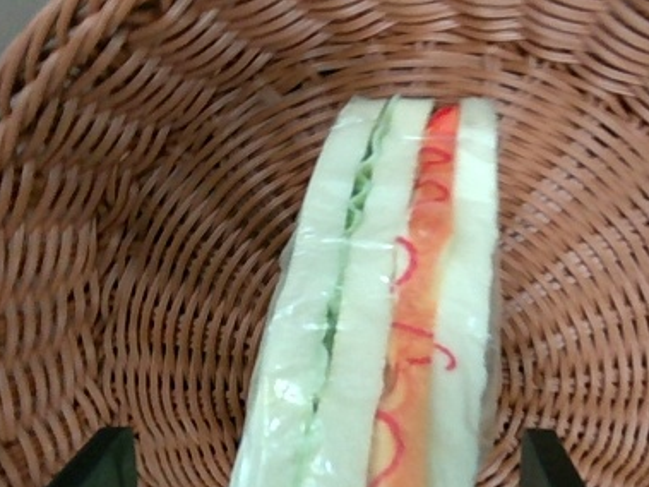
distance camera to the basket at (x=89, y=199)	22.0 cm
camera range to the sandwich at (x=379, y=372)	14.3 cm
the spot at pixel (x=50, y=174) vs the spot at pixel (x=149, y=403) farther	The spot at pixel (x=149, y=403)
distance the spot at pixel (x=50, y=174) to the basket at (x=89, y=199)	1.8 cm
camera-to-spot at pixel (x=148, y=367) distance	24.0 cm
Euclidean distance the spot at pixel (x=357, y=151) to the spot at pixel (x=511, y=43)	6.2 cm
